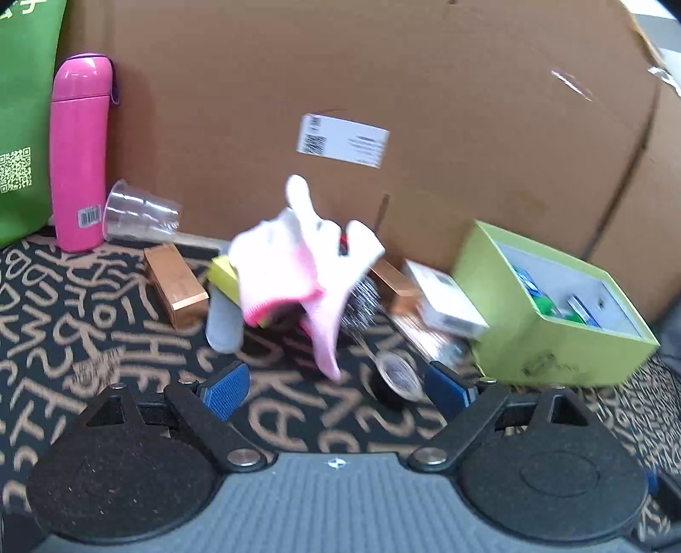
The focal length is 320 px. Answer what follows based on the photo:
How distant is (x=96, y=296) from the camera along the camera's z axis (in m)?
0.214

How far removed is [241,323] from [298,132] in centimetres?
18.1

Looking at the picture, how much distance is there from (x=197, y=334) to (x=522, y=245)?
0.372 meters

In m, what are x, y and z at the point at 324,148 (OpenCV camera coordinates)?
(-0.012, -0.134, 0.281)

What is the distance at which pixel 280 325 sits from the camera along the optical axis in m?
0.256

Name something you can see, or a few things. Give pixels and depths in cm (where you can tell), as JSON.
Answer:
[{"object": "white carton", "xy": [447, 302], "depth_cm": 29.2}, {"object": "clear plastic cup", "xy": [141, 213]}, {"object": "big cardboard box", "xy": [383, 106], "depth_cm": 25.8}, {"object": "pink bottle", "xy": [81, 153], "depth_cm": 20.2}, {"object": "copper-coloured box", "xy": [177, 285], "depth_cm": 22.5}, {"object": "white-and-pink glove", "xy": [298, 264]}]

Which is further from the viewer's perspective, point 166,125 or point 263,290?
point 166,125

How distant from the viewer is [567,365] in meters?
0.255

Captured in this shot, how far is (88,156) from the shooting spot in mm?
209

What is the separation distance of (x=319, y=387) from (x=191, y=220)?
22.6cm

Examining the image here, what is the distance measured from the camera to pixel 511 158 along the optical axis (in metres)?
0.288

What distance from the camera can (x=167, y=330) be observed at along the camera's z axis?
0.217 meters

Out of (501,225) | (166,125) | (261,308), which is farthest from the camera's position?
(501,225)

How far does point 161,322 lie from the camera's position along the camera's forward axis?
22.1 cm

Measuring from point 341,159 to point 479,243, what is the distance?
17.3 centimetres

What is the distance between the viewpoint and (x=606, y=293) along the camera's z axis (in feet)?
1.182

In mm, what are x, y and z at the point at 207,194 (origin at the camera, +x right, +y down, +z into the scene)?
(-134, -98, 300)
